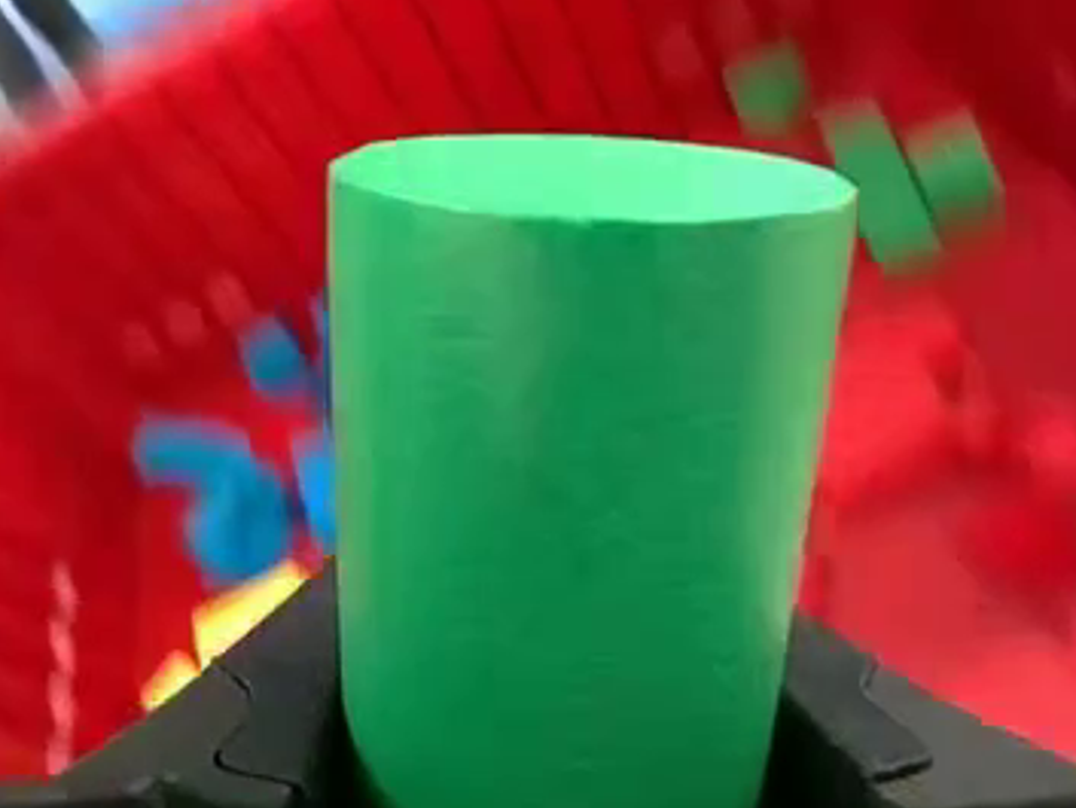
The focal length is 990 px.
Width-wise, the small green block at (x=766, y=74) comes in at 0.040 meters.
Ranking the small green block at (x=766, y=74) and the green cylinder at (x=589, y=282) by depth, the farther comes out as the small green block.
